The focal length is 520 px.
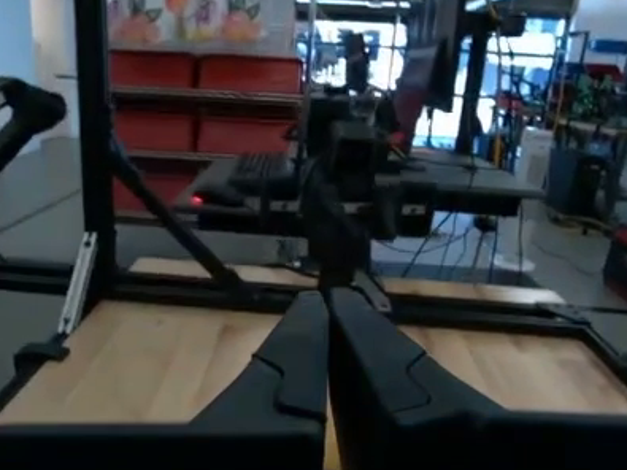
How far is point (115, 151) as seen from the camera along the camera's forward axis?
70.3cm

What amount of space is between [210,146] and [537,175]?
6.998 feet

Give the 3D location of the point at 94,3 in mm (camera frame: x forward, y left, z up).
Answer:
(634, 279, 295)

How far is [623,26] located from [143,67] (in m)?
4.304

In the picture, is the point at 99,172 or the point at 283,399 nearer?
the point at 283,399

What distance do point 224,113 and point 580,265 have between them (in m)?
2.422

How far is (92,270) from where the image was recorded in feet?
2.442

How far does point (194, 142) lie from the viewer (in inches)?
101.38

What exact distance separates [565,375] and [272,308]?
398 millimetres

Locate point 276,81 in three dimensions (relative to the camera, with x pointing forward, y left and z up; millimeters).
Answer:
(2498, 179, 739)

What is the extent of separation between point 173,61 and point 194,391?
2144 millimetres

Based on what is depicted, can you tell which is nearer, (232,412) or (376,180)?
(232,412)

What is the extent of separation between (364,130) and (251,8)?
2.034 meters

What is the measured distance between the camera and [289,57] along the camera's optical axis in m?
2.474

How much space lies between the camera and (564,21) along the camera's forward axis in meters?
4.774

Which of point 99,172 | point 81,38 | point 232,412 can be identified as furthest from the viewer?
point 99,172

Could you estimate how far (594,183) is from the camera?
4370 millimetres

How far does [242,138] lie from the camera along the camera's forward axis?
2.580 m

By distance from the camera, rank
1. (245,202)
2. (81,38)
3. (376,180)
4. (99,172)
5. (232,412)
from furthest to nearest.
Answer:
(245,202)
(99,172)
(81,38)
(376,180)
(232,412)

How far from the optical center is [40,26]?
13.430 feet

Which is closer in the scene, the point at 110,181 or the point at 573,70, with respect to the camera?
the point at 110,181

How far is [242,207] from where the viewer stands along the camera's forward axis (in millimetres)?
1073

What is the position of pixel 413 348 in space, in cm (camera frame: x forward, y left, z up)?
(8.0, -1.5, -1.7)
